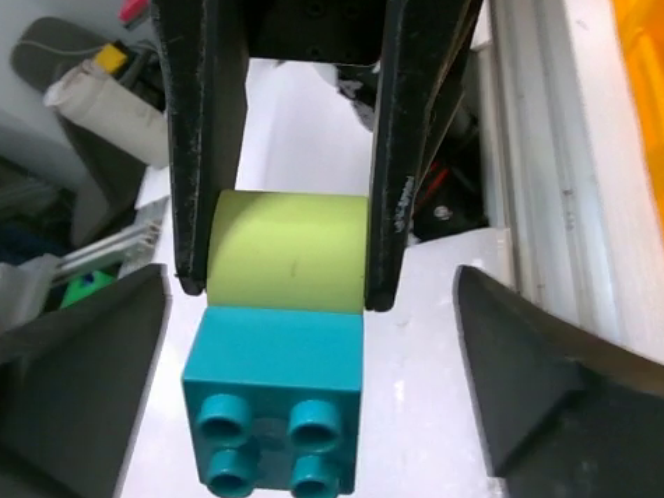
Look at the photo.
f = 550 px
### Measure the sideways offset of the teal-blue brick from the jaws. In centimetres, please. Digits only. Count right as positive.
-0.6

